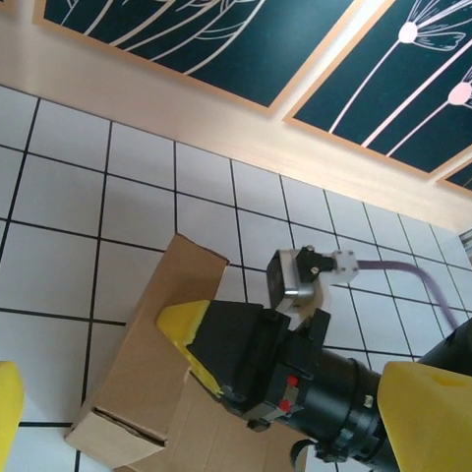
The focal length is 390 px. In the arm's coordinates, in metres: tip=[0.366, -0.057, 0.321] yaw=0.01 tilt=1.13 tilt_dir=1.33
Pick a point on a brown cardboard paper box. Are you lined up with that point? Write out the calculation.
Brown cardboard paper box: at (148, 420)
Going straight down, the gripper lands at: (26, 467)
Gap right in the picture: about 0.047 m
Gap up in the picture: about 0.018 m
Picture right, in the arm's axes = (cos(yaw), sin(yaw)) = (cos(0.01), sin(0.01)) = (1.000, 0.010)
Picture up, in the arm's axes = (-sin(yaw), cos(yaw)) = (-0.010, 1.000)
Move = gap right * picture right + gap up * picture up = 0.047 * (1.000, 0.010) + 0.018 * (-0.010, 1.000) = (0.047, 0.018) m
New position = tip + move = (0.366, -0.057) + (0.047, 0.018) = (0.413, -0.039) m
Length of the move = sqrt(0.047^2 + 0.018^2) = 0.050 m
Lined up (within 0.02 m)? 0.050 >= 0.02, so no
